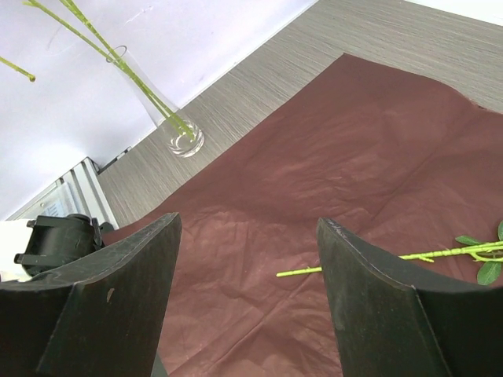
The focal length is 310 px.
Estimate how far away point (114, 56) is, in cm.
43.8
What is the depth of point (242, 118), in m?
0.584
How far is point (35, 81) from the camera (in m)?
0.555
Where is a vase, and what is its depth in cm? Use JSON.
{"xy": [185, 137], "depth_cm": 58.2}
